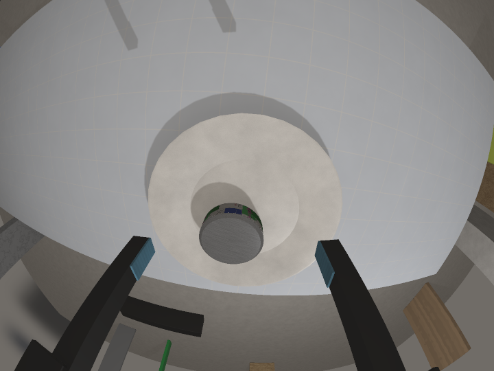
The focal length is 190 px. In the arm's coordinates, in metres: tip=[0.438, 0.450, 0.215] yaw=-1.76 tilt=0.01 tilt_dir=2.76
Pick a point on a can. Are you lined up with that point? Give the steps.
Can: pixel (232, 233)
Spot straight below the gripper: (242, 168)
Error right in the image: about -0.012 m
Error up in the image: about -0.074 m
Image right, in the arm's axes = (cos(yaw), sin(yaw)) = (cos(-1.76), sin(-1.76)) = (-0.188, -0.982)
Image up, in the arm's axes = (-sin(yaw), cos(yaw)) = (0.982, -0.188)
Move = error right * image right + error up * image up = -0.012 * (-0.188, -0.982) + (-0.074) * (0.982, -0.188) = (-0.070, 0.026) m
New position = tip + move = (0.438, 0.450) + (-0.070, 0.026) = (0.368, 0.476) m
Length of the move = sqrt((-0.070)^2 + 0.026^2) = 0.075 m
Lined up (within 0.02 m)? 0.075 >= 0.02, so no
